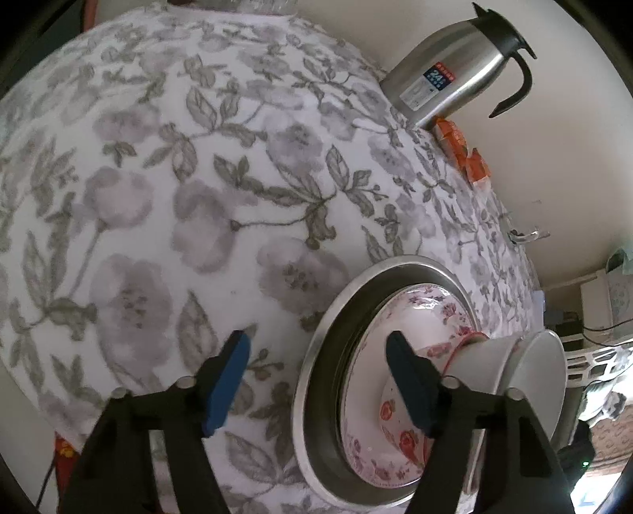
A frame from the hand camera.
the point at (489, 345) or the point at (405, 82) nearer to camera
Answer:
Pretty sure it's the point at (489, 345).
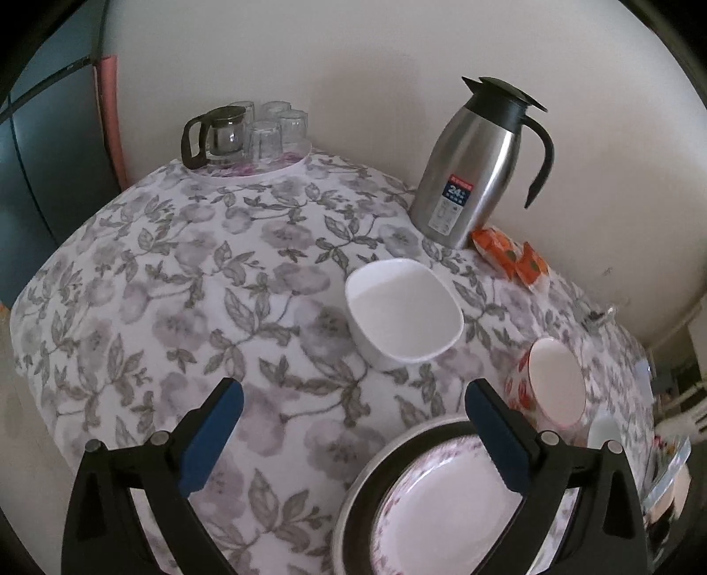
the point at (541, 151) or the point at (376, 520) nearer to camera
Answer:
Pretty sure it's the point at (376, 520).
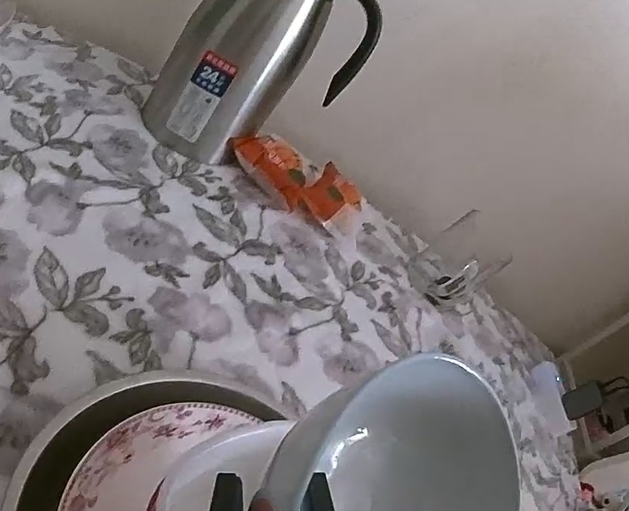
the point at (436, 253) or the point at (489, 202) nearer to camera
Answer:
Pretty sure it's the point at (436, 253).
